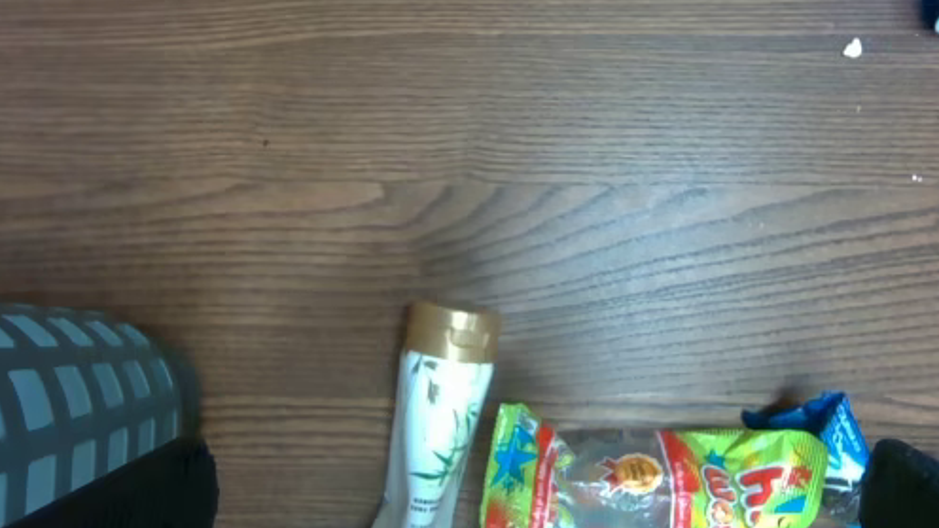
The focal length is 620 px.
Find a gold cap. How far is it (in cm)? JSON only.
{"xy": [449, 330], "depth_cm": 30.2}
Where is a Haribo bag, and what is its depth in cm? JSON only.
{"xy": [627, 511], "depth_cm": 30.6}
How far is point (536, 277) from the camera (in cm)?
35.3
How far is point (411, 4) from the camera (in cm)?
36.2
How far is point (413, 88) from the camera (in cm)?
35.9
